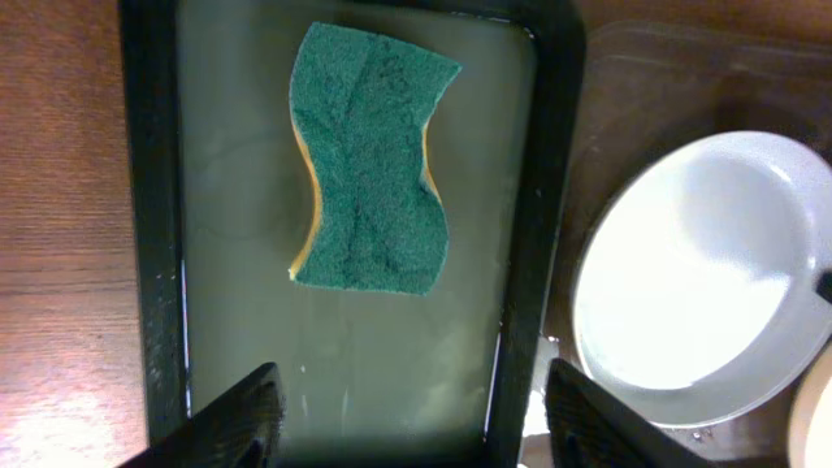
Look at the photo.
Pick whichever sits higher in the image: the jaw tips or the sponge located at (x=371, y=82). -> The sponge located at (x=371, y=82) is higher in the image.
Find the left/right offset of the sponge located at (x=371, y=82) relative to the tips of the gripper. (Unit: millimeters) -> About 19 mm left, I think.
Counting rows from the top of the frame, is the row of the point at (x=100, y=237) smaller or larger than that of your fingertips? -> The row number is smaller for the point at (x=100, y=237).
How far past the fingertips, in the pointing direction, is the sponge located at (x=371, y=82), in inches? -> Approx. 4.8 in.
